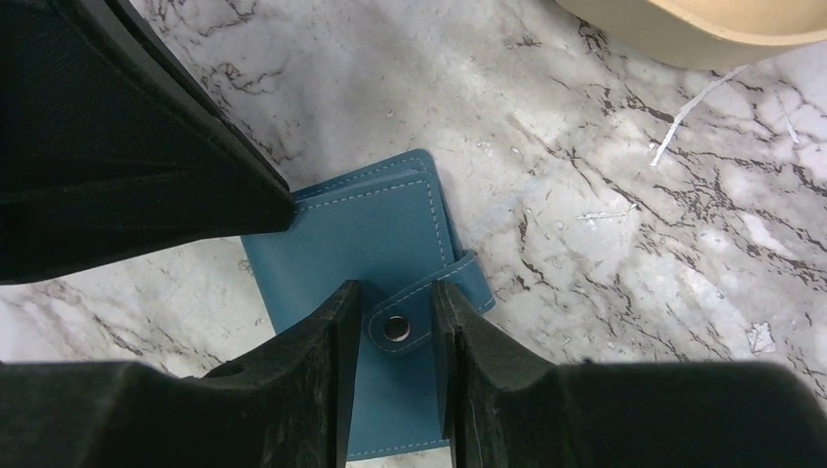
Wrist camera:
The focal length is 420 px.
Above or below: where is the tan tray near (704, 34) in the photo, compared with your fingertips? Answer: above
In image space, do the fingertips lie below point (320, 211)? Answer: yes
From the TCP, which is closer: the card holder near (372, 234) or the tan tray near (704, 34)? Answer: the card holder
